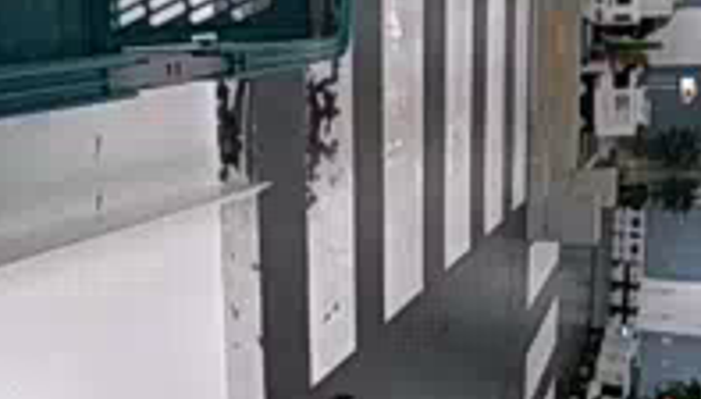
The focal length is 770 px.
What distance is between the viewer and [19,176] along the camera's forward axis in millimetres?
405

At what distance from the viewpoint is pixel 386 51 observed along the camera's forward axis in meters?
3.153

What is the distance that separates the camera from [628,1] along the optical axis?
8.707 m

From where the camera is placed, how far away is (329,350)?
275.2 centimetres

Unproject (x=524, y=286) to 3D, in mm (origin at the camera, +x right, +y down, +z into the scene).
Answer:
(1444, 734, 6609)

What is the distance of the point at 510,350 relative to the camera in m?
6.182

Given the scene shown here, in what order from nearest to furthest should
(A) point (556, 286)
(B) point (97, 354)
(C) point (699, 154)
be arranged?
(B) point (97, 354), (A) point (556, 286), (C) point (699, 154)

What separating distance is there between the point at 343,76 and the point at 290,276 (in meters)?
0.763

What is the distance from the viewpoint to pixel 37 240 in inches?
15.91

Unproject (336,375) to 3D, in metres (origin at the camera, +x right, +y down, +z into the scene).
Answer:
(-0.059, 0.648, 2.839)

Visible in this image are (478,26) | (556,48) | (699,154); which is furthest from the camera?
(699,154)

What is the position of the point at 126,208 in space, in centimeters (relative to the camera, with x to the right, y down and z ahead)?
(-14.5, 0.6, 48.7)

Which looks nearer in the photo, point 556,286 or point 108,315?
point 108,315

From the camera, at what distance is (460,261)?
4.534 metres

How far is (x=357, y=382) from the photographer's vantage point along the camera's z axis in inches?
120.23

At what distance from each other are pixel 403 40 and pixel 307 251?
4.084ft

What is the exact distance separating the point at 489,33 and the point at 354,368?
2666mm

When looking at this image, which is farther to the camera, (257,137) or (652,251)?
(652,251)

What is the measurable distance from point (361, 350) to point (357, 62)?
1123mm

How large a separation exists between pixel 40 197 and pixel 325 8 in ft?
0.620

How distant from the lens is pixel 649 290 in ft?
45.841

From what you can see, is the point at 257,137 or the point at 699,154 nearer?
the point at 257,137

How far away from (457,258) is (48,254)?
4097 millimetres
